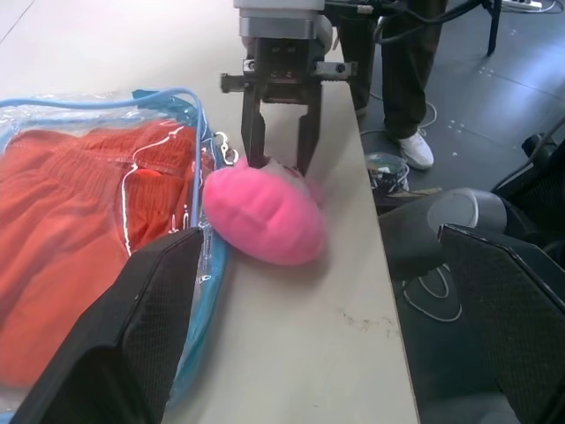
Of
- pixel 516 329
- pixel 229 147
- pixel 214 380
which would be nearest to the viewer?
pixel 516 329

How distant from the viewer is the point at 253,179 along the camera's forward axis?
0.715 ft

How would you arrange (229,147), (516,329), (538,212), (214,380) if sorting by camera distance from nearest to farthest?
(516,329)
(214,380)
(229,147)
(538,212)

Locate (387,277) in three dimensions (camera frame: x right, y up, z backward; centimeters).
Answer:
(7.3, -4.5, -24.4)

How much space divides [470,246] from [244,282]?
16.9cm

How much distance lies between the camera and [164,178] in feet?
0.841

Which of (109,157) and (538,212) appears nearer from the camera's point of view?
(109,157)

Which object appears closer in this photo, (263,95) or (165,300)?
(165,300)

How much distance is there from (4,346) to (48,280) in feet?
0.138

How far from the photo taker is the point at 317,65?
233mm

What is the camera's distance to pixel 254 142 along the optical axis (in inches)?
9.65

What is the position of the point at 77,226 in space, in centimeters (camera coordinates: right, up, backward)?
(-14.3, -0.9, -24.0)

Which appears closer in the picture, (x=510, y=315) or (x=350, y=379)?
(x=510, y=315)

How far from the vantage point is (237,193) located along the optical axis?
21.5 centimetres

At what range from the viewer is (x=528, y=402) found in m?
0.065

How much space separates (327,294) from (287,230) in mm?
56

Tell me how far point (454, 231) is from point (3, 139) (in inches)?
13.99

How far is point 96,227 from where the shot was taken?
23.7cm

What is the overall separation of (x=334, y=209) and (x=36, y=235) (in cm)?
21.1

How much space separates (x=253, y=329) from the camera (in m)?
0.220

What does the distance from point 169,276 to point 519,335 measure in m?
0.073

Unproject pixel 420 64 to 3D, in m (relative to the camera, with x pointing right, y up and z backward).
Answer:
(0.380, 0.410, -0.952)

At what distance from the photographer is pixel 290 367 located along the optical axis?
0.210 metres
